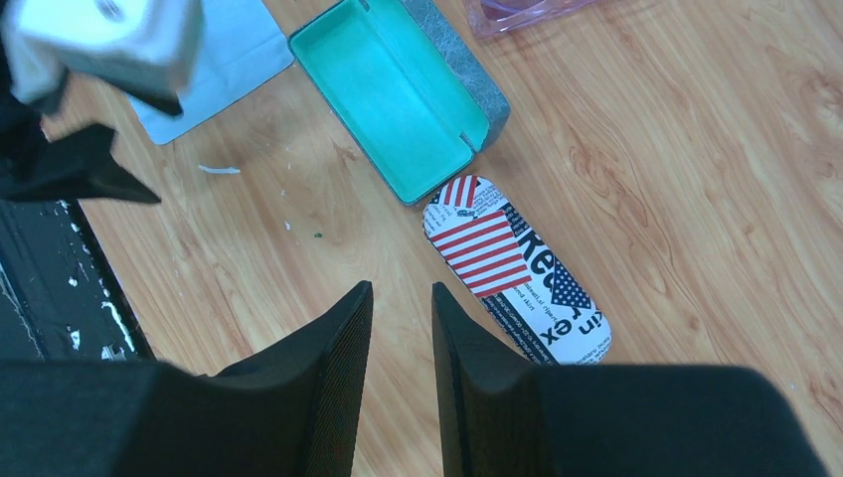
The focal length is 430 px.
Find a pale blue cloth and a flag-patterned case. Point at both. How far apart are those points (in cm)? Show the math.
Pale blue cloth: at (244, 55), depth ≈ 34.2 cm
Flag-patterned case: at (499, 257), depth ≈ 28.8 cm
Offset in the image plane ≈ 25.2 cm
Depth offset = 34.2 − 28.8 = 5.4 cm
Straight-line distance = √(offset in the image plane² + depth offset²) = √(25.2² + 5.4²) = 25.8 cm
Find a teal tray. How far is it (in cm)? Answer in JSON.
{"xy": [414, 96], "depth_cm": 33.4}
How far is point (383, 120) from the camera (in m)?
0.334
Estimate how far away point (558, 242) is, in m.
0.325
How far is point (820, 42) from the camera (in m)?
0.332
